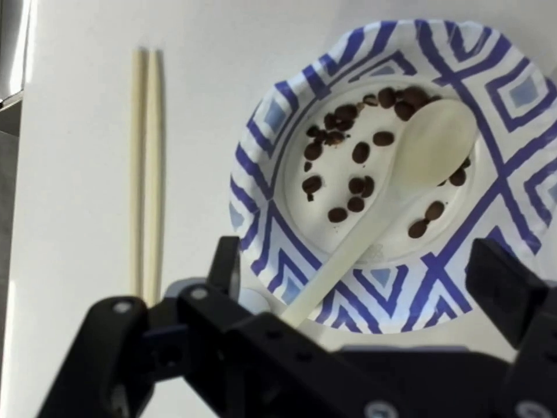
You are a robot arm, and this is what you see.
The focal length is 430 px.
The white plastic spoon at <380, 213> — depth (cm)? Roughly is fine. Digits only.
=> 23
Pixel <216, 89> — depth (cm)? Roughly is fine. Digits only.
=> 21
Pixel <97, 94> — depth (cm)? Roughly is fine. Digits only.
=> 21
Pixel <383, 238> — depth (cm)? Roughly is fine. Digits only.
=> 24
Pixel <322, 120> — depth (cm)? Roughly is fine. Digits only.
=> 21
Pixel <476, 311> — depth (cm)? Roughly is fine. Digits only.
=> 27
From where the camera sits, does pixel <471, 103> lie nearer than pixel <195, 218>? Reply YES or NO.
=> YES
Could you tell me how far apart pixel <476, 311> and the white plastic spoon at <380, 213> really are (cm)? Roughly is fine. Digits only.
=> 11
